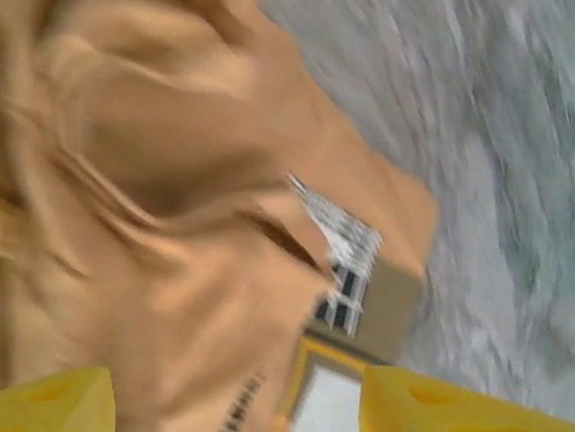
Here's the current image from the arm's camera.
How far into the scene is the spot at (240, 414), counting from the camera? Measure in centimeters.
24.3 cm
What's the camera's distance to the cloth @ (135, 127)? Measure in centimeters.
19.4 cm
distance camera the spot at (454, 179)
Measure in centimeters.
38.2 cm
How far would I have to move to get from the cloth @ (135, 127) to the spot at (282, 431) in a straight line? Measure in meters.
0.155 m
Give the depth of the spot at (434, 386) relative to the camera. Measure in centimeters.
8.6 cm
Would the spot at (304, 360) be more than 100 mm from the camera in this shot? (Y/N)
Y
